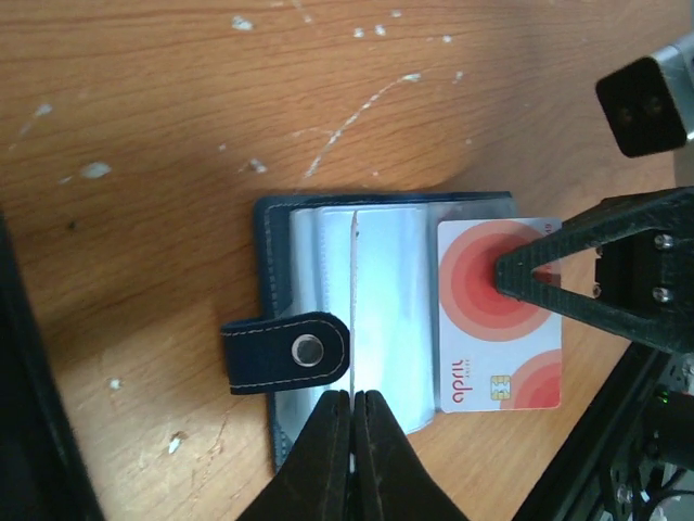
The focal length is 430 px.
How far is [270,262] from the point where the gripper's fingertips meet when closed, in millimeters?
64

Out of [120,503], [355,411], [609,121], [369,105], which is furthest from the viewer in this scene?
[609,121]

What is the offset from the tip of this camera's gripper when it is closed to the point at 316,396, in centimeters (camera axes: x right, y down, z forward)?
(-1.1, 1.3, 5.6)

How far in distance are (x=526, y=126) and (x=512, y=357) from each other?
14.2cm

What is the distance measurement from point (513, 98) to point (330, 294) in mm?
171

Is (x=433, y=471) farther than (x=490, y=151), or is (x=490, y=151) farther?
(x=490, y=151)

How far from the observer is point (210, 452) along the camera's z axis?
0.138 metres

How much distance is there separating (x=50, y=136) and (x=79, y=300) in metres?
0.043

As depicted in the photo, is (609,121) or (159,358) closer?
(159,358)

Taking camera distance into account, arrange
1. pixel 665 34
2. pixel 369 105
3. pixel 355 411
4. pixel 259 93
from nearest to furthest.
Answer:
1. pixel 355 411
2. pixel 259 93
3. pixel 369 105
4. pixel 665 34

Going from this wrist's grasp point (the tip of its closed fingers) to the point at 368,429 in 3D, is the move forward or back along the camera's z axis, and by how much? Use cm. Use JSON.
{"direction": "back", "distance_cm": 2.1}

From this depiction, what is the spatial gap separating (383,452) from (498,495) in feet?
0.736

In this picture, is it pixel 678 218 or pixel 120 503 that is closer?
pixel 120 503

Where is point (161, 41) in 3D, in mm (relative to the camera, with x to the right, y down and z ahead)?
(-54, -65, 124)

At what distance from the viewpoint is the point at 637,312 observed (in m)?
0.172

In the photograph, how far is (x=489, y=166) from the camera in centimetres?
22.9

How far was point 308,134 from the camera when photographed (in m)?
0.157

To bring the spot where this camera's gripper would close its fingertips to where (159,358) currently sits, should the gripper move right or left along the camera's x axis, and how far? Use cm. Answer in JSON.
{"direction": "left", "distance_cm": 5.7}

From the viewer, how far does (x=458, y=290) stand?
185mm

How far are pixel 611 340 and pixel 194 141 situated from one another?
352 mm

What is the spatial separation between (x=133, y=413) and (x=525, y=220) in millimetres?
165

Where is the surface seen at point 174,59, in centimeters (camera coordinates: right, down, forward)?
(-5.1, -6.1, 12.7)

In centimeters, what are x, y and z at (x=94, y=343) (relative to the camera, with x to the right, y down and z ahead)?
(-6.9, 2.3, 11.7)

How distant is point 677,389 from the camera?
417mm

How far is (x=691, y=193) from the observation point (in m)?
0.158

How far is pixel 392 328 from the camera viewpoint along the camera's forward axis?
0.562 feet

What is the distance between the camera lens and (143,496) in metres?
0.126
